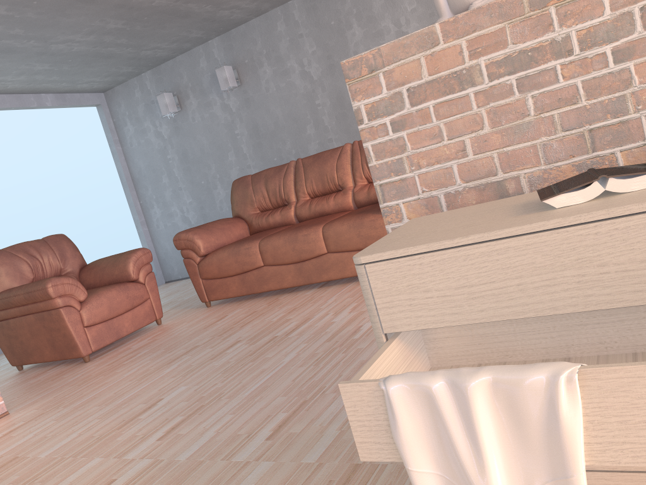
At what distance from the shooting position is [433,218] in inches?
52.3

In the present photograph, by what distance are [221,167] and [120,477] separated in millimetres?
4740

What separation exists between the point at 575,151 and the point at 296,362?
163 centimetres

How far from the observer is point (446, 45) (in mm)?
1355

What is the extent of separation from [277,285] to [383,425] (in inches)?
129

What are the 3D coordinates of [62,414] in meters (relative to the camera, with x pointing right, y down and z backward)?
(-1.29, 0.86, -2.78)

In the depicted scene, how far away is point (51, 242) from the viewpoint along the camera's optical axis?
452 cm

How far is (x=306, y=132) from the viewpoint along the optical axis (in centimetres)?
570

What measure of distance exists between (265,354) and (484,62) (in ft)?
6.24

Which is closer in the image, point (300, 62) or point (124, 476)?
point (124, 476)

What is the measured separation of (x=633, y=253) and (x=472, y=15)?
721 mm

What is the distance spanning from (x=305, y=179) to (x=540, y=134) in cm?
341

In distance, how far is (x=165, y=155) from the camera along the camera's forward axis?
664cm

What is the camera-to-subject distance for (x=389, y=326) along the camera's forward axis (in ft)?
3.58

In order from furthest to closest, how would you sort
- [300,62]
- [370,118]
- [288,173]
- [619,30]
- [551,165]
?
[300,62] → [288,173] → [370,118] → [551,165] → [619,30]

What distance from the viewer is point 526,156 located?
1.33 metres

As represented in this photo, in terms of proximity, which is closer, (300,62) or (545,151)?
(545,151)

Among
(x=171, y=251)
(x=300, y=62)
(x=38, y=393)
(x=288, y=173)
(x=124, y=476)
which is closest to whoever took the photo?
(x=124, y=476)

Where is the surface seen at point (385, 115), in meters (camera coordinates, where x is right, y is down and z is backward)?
(0.16, -0.33, -1.47)

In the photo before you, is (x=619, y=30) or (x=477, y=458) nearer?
(x=477, y=458)

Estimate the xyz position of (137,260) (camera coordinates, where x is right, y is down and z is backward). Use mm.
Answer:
(-1424, 138, -4303)

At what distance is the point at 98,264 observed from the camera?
177 inches

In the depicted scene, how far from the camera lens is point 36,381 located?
3.68 metres
